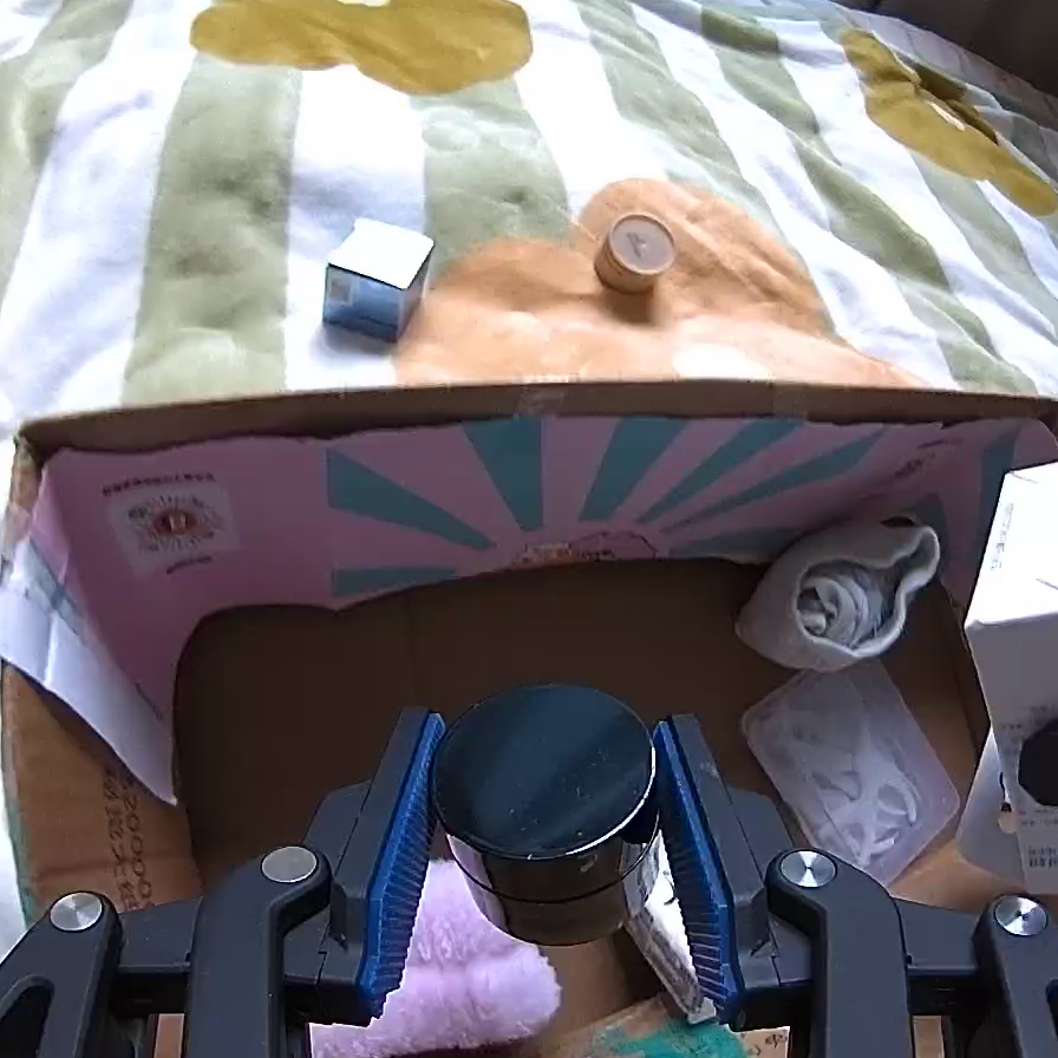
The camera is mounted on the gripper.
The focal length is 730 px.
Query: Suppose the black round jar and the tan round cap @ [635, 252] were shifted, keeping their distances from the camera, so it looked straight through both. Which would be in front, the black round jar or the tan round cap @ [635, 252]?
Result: The black round jar.
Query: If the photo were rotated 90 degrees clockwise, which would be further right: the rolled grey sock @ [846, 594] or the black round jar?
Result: The rolled grey sock.
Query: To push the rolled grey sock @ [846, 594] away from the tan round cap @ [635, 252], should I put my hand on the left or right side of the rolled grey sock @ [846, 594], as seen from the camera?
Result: Left.
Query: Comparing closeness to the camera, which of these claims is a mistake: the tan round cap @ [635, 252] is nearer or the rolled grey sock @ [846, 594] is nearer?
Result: The tan round cap is nearer.
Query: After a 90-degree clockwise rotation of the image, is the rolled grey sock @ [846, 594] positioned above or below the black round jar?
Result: Below.
